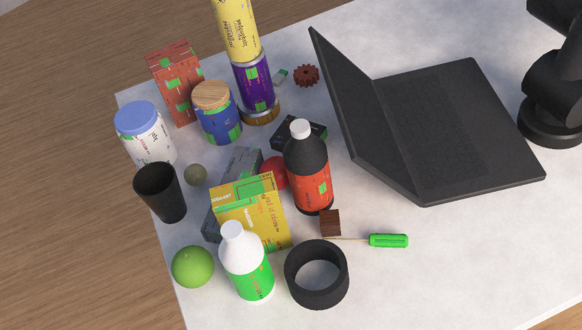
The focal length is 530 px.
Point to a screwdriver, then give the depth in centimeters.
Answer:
(382, 240), 83.9 centimeters

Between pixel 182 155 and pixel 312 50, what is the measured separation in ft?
1.241

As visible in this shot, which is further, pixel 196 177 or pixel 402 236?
pixel 196 177

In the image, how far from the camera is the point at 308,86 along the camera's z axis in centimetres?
111.2

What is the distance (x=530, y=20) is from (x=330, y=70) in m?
0.530

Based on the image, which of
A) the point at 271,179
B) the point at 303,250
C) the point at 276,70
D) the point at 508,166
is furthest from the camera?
the point at 276,70

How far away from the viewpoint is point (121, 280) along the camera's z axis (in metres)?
1.915

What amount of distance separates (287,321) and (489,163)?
43.3cm

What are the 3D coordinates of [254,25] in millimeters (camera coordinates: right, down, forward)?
(-62, -238, 909)

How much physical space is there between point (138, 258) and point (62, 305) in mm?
300

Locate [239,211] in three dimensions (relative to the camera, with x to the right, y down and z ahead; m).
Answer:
(-0.074, 0.067, 0.772)

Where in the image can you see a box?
(254, 209)

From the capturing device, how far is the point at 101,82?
8.646ft

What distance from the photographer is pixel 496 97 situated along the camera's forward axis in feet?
3.283

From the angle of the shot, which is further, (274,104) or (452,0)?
(452,0)

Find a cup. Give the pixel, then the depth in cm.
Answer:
[156, 183], 93.4 cm

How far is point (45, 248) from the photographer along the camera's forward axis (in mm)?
2052

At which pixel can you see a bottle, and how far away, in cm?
(246, 263), 73.0 cm

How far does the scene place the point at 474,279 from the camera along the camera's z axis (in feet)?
2.621

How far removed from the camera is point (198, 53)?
2.666 meters

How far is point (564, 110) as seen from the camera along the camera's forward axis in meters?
0.847
